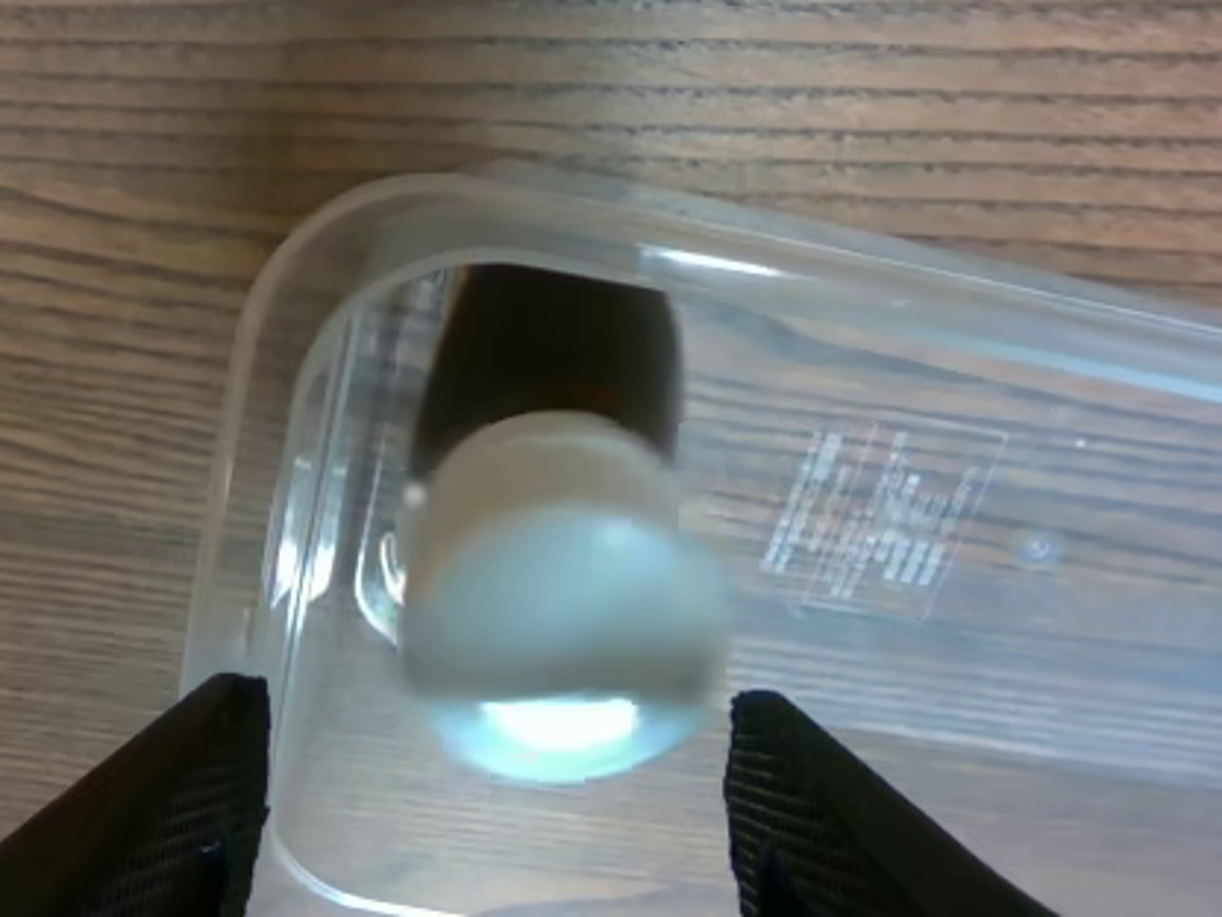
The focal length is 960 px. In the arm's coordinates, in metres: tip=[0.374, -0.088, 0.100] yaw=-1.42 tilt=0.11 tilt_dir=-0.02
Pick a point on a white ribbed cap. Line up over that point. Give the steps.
White ribbed cap: pixel (533, 706)
Where the gripper would land: (483, 378)
Offset right in the image ≈ 0.007 m
Offset up in the image ≈ -0.022 m
Image right, in the arm's axes = (cos(yaw), sin(yaw)) = (cos(-1.42), sin(-1.42)) = (0.150, -0.989)
Image up, in the arm's axes = (-sin(yaw), cos(yaw)) = (0.989, 0.150)
Move = offset right * image right + offset up * image up = 0.007 * (0.150, -0.989) + (-0.022) * (0.989, 0.150) = (-0.021, -0.010) m
Goal = tip + move = (0.374, -0.088) + (-0.021, -0.010) = (0.353, -0.098) m
Length of the move = sqrt((-0.021)^2 + (-0.010)^2) = 0.023 m
Already lined up (within 0.02 m)? 0.023 >= 0.02, so no
